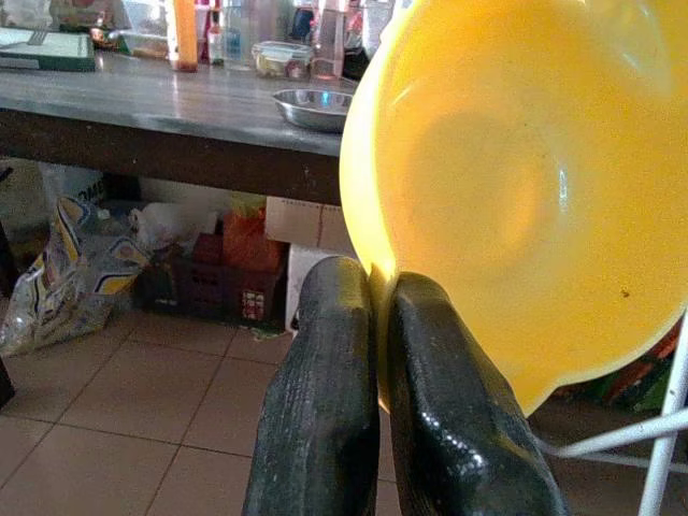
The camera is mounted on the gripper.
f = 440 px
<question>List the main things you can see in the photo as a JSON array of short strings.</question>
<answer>["yellow bowl", "black gripper fingers", "table", "shallow metal dish", "bottles and containers", "plastic bag", "dark crate", "cardboard box", "tiled floor", "white metal rack"]</answer>
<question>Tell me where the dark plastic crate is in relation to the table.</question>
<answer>Under the table</answer>
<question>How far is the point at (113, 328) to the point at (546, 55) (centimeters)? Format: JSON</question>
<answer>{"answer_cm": 127.6}</answer>
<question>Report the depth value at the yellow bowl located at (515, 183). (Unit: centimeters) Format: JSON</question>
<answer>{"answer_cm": 15.8}</answer>
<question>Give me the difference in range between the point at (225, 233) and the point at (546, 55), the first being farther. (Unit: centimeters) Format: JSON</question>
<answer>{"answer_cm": 100.1}</answer>
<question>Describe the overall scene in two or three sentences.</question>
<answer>A gripper with two black fingers is holding a piece of yellow plastic kitchenware by its rim. Behind it is a cluttered table with a metal dish, bottles and containers on top. Bags, boxes and a crate are stored below on a tiled floor.</answer>
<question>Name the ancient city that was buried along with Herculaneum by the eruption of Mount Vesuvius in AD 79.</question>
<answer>Pompeii</answer>
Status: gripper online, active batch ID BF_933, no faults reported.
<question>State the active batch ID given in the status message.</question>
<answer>BF_933</answer>
